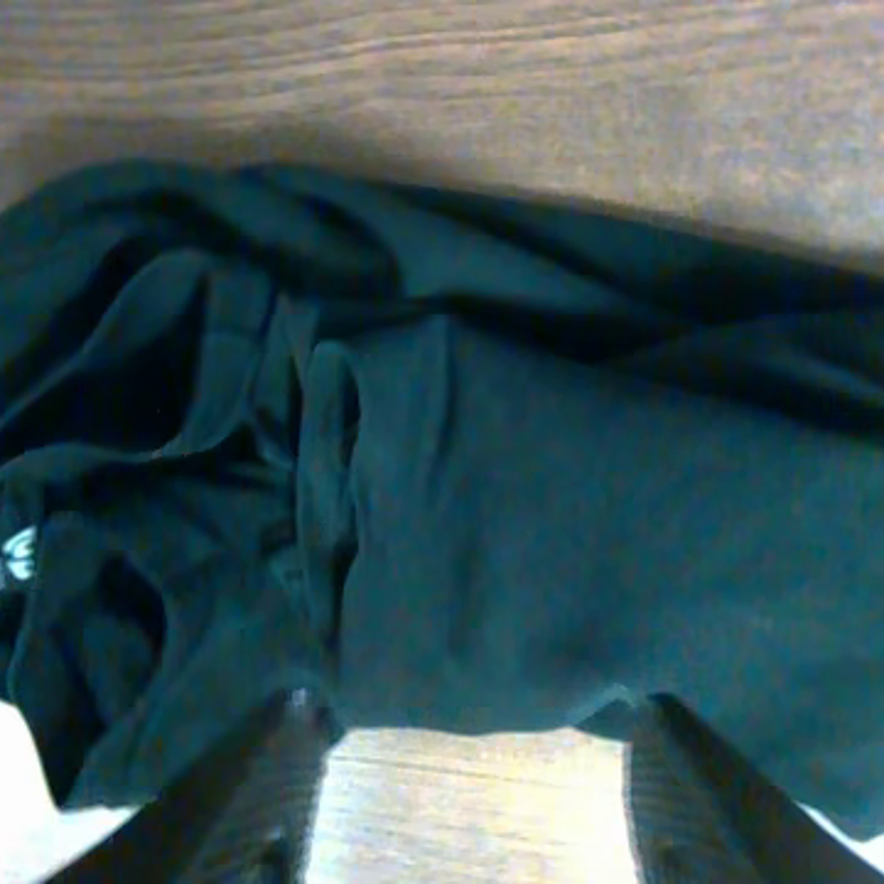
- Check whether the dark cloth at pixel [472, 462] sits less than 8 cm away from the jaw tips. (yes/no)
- No.
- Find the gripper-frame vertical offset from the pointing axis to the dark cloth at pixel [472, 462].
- Down 3.3 cm.
